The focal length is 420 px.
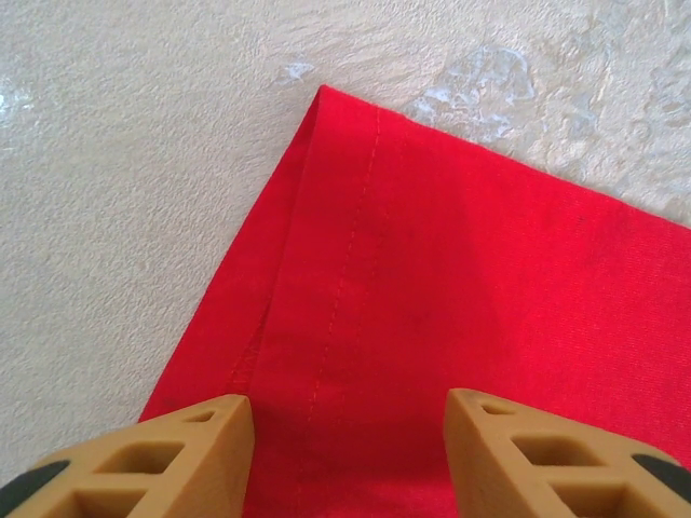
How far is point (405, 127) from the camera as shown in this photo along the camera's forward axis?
100mm

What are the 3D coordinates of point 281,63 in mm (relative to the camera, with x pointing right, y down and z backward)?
(-15, -47, -102)

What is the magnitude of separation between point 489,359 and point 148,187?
91 millimetres

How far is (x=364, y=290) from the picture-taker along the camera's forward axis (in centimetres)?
9.8

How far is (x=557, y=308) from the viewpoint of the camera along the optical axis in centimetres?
10.5

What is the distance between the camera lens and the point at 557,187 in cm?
10.6

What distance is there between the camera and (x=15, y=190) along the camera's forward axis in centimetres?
9.4

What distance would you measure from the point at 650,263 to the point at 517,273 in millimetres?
37

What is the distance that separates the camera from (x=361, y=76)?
10.4 centimetres

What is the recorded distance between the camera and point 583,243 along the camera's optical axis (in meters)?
0.106

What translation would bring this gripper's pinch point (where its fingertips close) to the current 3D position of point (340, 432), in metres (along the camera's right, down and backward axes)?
(-0.001, 0.005, -0.001)

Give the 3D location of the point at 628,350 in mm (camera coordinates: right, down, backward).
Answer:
(74, 24, -107)

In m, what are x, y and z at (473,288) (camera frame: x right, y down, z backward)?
(0.032, 0.008, -0.101)

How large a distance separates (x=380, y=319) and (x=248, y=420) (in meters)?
0.037

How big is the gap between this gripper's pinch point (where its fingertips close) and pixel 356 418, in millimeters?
4

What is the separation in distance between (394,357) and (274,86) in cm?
7.1

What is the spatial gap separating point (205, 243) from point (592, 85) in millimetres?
108

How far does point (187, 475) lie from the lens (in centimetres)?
6.1

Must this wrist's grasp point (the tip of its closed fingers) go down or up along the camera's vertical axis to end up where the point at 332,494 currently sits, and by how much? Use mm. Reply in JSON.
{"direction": "down", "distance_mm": 20}

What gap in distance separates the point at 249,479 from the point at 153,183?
7.1cm

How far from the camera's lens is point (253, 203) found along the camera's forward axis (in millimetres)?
100

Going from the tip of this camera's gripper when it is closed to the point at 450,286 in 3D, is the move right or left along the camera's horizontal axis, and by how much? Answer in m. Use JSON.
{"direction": "right", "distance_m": 0.025}
